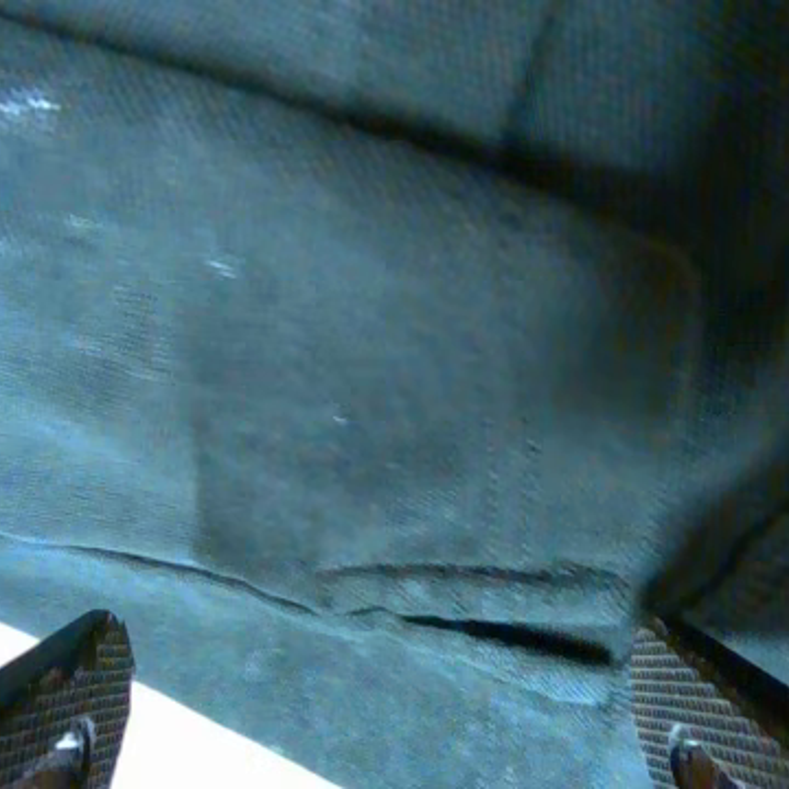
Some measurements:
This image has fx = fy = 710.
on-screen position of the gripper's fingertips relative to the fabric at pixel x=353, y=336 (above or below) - below
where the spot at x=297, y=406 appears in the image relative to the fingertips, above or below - above
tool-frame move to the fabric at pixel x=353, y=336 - 0.003 meters to the left, 0.043 meters up, 0.005 meters forward
